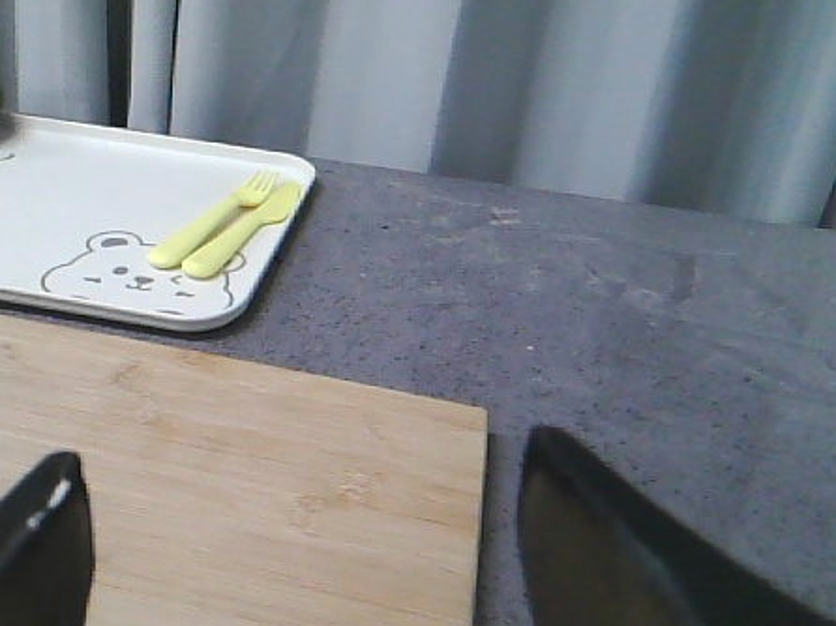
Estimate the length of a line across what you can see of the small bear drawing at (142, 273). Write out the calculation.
Real size ≈ 10.2 cm
Endpoints: (72, 259), (228, 291)
Apparent size = √((228 − 72)² + (291 − 259)²) = 159 px
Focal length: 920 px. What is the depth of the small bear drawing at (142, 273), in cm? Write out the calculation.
Distance from the camera = focal length × real size ÷ apparent size = 920 × 10.2 ÷ 159 = 59.0 cm
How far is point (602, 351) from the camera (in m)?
0.53
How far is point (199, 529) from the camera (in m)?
0.36
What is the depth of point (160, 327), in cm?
50.6
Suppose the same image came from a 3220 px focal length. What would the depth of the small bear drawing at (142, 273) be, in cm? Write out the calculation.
Distance from the camera = focal length × real size ÷ apparent size = 3220 × 10.2 ÷ 159 = 206.6 cm
